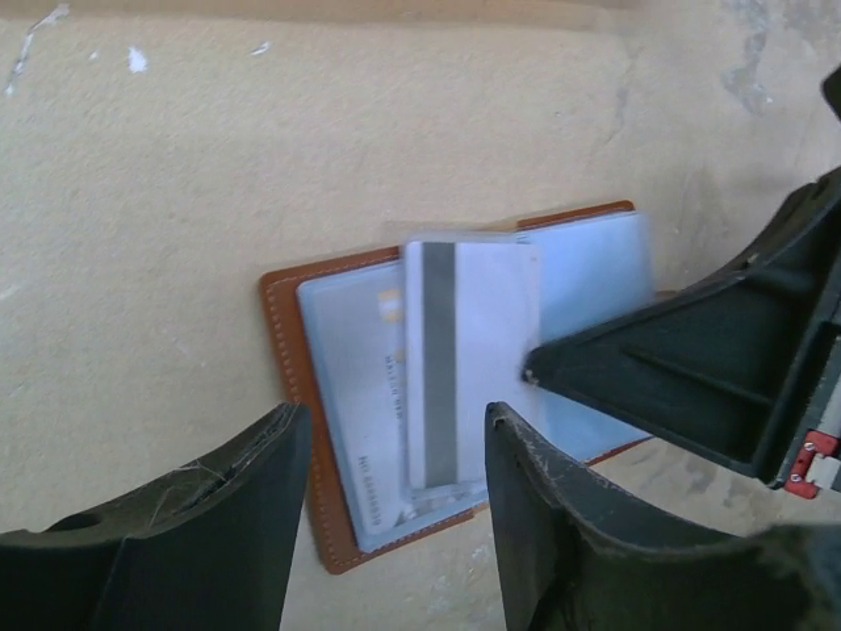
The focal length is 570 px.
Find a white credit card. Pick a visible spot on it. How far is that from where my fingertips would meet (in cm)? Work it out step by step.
Where the fingertips would meet: pixel (395, 416), depth ≈ 14.8 cm
White credit card: pixel (472, 281), depth ≈ 20.4 cm
Ahead = object depth − fingertip depth = 20.4 − 14.8 = 5.6 cm
Right of the fingertips ≈ 2.5 cm
Down from the fingertips ≈ -3.9 cm
Straight-line distance = √(ahead² + right² + down²) = √(5.6² + 2.5² + (-3.9)²) = 7.3 cm
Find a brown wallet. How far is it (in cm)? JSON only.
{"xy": [340, 555], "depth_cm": 19.4}
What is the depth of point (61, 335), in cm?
15.8
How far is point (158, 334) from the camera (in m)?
0.17
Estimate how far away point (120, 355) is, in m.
0.16
